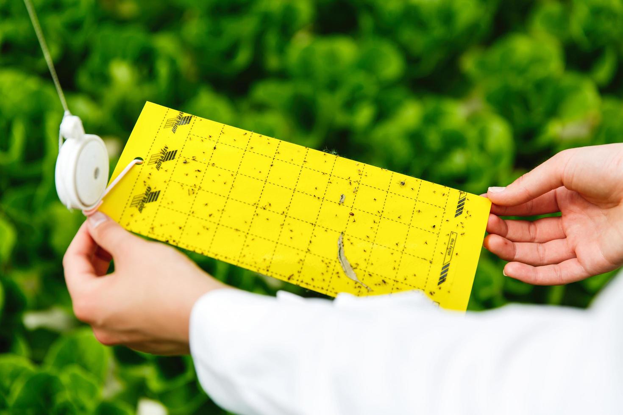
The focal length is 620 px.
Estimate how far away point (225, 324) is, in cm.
32.8
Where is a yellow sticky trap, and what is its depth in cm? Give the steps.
Location: (296, 211)
Endpoints: (119, 164), (477, 258)
Size in the image = sqrt((477 - 119)^2 + (258 - 164)^2) = 370 px
True size ≈ 24.7 cm
Distance from the camera = focal length * true size / size in the image = 620 * 24.7 / 370 = 41.4 cm
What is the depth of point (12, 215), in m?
0.522
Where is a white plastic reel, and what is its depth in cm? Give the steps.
Location: (80, 166)
Endpoints: (74, 115), (84, 209)
Size in the image = sqrt((84 - 74)^2 + (209 - 115)^2) = 95 px
True size ≈ 5.6 cm
Distance from the camera = focal length * true size / size in the image = 620 * 5.6 / 95 = 36.5 cm
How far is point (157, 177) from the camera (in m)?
0.415
